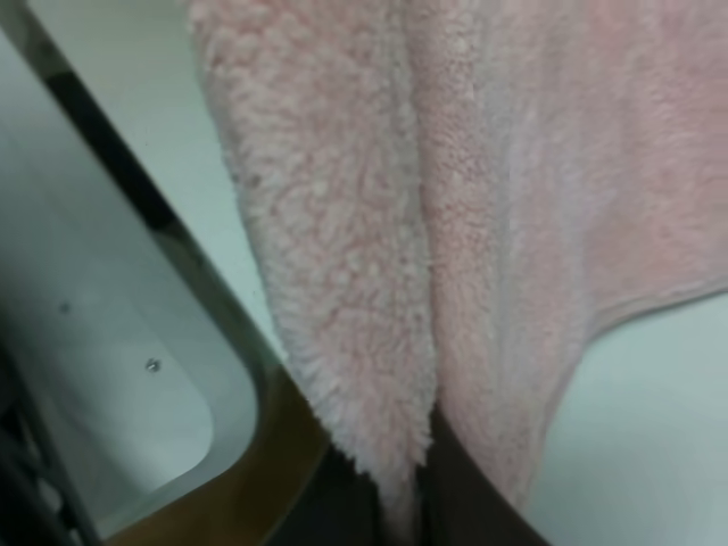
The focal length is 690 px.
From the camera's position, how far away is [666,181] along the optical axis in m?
0.256

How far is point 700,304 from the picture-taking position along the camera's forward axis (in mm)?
272

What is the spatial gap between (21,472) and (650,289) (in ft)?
1.026

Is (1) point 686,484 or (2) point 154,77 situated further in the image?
(2) point 154,77

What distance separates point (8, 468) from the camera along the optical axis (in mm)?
343

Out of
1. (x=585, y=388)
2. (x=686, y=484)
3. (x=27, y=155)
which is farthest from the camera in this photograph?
(x=27, y=155)

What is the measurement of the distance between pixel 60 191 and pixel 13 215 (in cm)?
3.7

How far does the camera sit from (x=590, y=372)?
27.7 centimetres

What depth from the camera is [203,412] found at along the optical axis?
0.491 m

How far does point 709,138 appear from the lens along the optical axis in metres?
0.252

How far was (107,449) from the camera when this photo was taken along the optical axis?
50.7 centimetres

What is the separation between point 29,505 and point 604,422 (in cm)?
27.2

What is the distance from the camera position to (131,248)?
455 mm

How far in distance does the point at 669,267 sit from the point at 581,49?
0.092 meters

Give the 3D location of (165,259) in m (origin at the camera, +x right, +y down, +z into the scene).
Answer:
(-0.132, -0.010, 0.456)

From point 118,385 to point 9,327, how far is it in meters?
0.082

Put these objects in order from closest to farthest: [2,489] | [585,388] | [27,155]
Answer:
[585,388]
[2,489]
[27,155]

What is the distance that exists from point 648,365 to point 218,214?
0.178m

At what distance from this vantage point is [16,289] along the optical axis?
46.8cm

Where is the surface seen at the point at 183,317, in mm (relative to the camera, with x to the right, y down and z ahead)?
(-123, 29, 469)

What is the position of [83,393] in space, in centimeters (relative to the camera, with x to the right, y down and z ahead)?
(-19.9, 8.3, 49.2)

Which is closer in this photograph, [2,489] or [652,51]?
[652,51]

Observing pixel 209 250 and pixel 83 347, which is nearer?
pixel 209 250
